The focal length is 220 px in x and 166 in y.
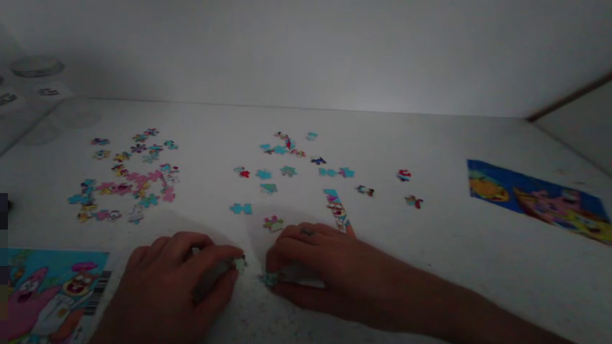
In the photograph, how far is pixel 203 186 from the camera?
26.7 centimetres

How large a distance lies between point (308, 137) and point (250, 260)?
0.249 m

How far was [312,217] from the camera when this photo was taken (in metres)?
0.286

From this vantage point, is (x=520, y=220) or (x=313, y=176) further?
(x=520, y=220)

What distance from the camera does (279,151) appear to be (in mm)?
341

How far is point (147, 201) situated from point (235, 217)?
108 millimetres

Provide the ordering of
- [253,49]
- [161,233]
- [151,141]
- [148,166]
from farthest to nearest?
1. [253,49]
2. [151,141]
3. [148,166]
4. [161,233]

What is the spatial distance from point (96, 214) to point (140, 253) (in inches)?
3.64

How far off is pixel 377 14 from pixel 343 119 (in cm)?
23.4

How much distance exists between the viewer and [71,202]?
202 millimetres

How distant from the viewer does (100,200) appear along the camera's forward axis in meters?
0.213

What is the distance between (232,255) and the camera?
22.3 centimetres

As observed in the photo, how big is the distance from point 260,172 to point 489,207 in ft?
0.995

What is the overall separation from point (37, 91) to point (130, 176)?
7.05 inches

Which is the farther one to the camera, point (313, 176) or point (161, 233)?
point (313, 176)

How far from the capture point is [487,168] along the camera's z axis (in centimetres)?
43.2

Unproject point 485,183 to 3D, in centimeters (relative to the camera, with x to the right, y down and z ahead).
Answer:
(24.2, 1.8, 40.6)

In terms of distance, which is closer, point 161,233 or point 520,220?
point 161,233

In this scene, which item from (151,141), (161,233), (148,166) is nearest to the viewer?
(161,233)

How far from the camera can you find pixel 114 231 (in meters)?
0.203

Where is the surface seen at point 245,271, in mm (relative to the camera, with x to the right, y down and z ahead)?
(-60, 129, 225)

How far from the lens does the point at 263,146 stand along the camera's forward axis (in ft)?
1.112

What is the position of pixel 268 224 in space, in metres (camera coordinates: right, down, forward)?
(-0.043, 0.079, 0.263)
